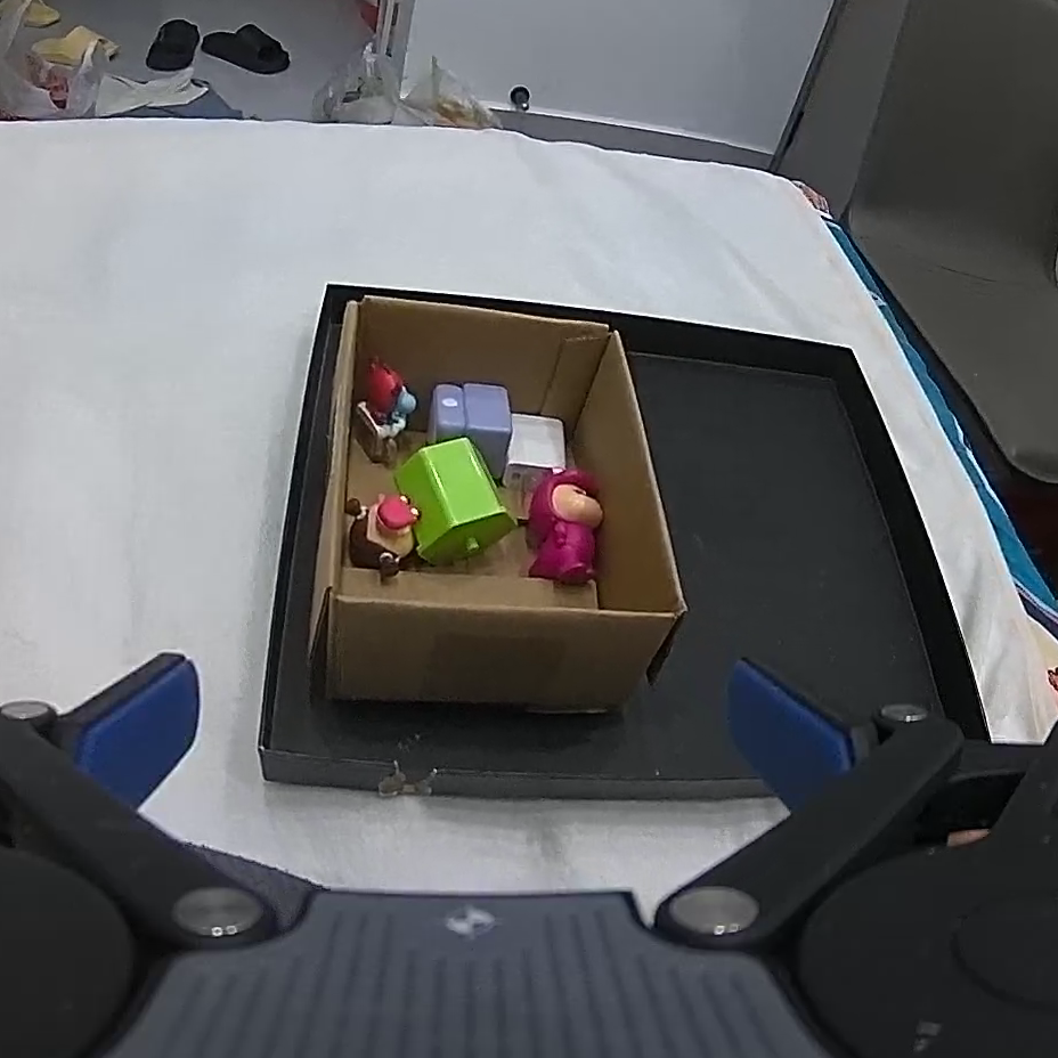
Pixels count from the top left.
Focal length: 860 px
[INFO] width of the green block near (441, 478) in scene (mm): 40
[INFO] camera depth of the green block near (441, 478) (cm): 43.4
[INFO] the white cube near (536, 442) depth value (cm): 49.8
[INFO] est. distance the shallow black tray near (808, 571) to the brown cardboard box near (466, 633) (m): 0.268
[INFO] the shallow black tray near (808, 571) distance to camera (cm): 50.7
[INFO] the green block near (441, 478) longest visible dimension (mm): 60
